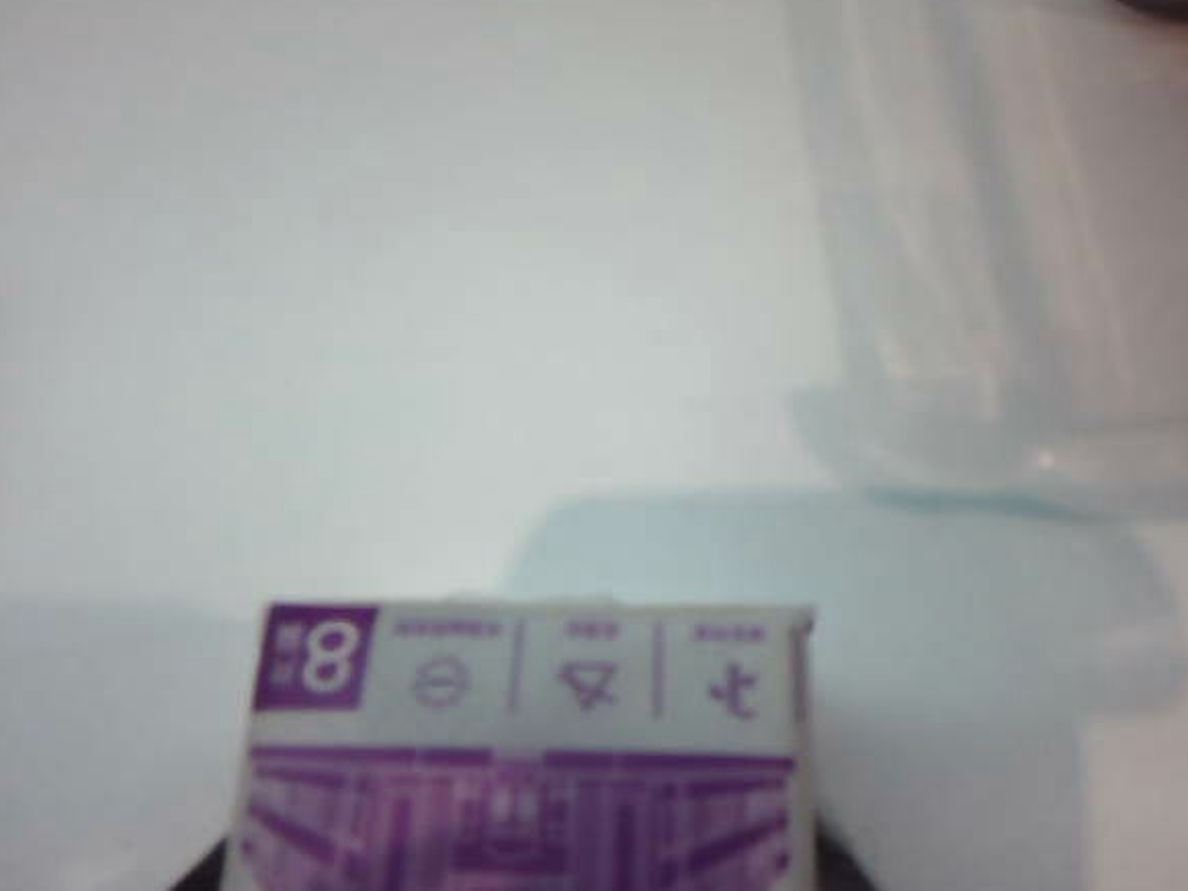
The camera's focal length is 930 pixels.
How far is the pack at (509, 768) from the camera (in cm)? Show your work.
True span ≈ 5.0 cm
Endpoints: (242, 768), (810, 768)
Span in the image = 810 − 242 = 568 px
Distance = focal length × true span ÷ span in the image = 930 × 5.0 ÷ 568 = 8.2 cm
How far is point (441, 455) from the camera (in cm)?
12.6
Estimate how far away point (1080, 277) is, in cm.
13.5
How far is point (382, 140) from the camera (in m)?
0.145
